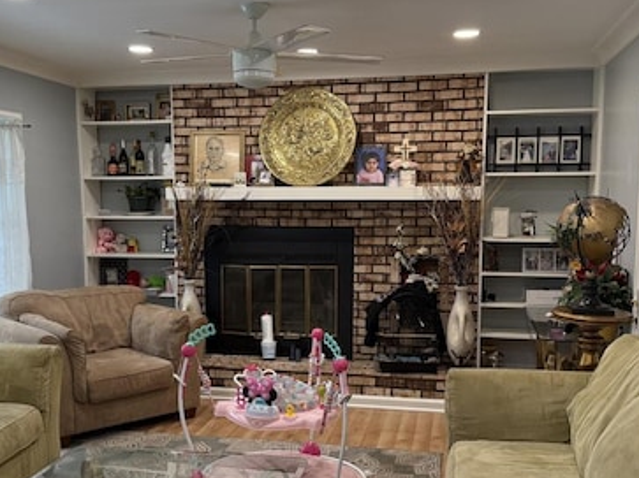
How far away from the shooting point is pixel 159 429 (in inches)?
174

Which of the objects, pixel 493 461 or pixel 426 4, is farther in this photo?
pixel 426 4

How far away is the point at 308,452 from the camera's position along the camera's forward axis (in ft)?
12.6

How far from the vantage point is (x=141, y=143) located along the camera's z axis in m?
5.98

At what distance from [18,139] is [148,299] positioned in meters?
1.81

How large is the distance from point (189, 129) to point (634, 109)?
3202 millimetres

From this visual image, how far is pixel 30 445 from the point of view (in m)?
3.34

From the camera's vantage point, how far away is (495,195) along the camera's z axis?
542 cm

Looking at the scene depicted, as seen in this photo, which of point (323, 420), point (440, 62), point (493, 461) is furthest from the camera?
point (440, 62)

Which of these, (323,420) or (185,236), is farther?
(185,236)

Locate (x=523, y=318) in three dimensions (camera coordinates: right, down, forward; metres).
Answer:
(1.52, 0.60, 5.47)

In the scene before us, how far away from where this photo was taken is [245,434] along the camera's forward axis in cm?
443

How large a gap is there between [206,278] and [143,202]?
32.3 inches

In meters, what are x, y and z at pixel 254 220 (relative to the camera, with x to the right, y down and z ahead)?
(-0.51, -0.14, 5.66)

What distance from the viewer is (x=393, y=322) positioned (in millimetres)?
5463

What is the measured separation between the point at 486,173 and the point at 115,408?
119 inches

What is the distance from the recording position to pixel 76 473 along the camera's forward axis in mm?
2753

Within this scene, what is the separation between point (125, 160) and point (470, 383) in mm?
3843

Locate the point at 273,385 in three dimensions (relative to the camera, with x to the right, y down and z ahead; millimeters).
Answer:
(-219, 699, 3419)

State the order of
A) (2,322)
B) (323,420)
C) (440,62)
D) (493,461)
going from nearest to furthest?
(493,461) → (323,420) → (2,322) → (440,62)

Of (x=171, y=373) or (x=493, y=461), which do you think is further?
(x=171, y=373)

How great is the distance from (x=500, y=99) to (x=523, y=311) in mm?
1576

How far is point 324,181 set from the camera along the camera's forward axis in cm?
540
